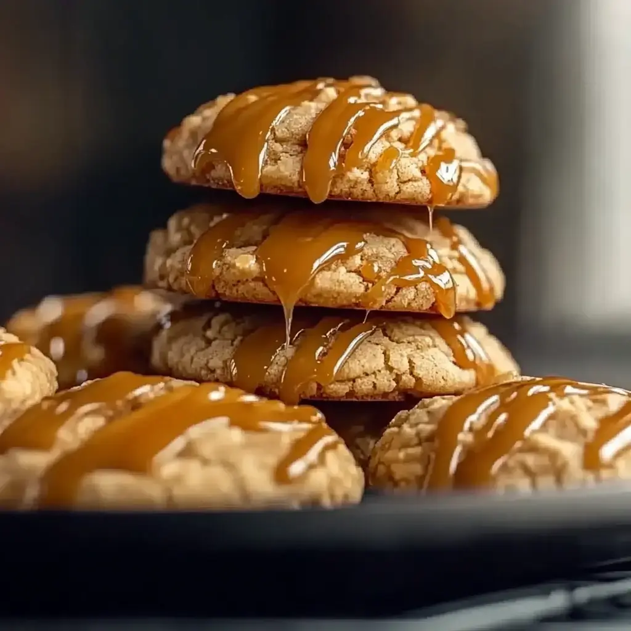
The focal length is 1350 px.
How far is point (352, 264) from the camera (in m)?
0.284
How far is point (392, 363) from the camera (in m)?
0.288
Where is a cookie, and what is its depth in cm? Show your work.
Location: (328, 354)
Endpoints: (154, 344), (515, 364)
Size in the image = √((515 - 154)² + (364 - 344)²) = 362 px
Physical size ≈ 7.9 cm
Depth = focal length · physical size / size in the image = 1350 · 7.9 / 362 = 29.5 cm
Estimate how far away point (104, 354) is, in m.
0.333
